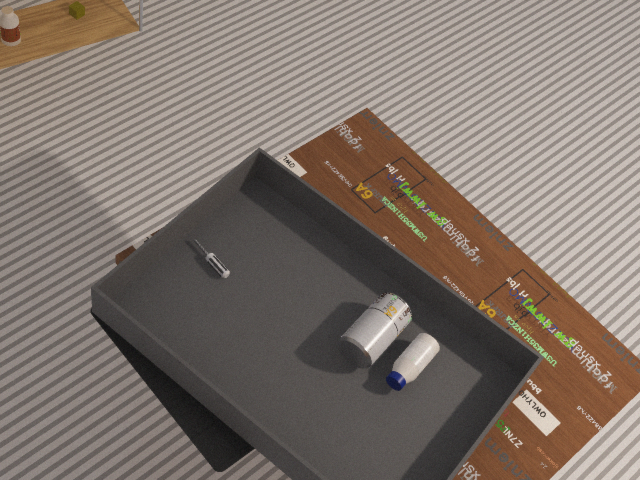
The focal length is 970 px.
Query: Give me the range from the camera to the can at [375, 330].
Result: 153 centimetres
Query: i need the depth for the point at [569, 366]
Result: 163 centimetres
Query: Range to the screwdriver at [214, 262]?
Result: 161 centimetres
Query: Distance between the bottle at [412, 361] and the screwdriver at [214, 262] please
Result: 37 centimetres
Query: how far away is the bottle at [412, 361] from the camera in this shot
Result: 153 centimetres
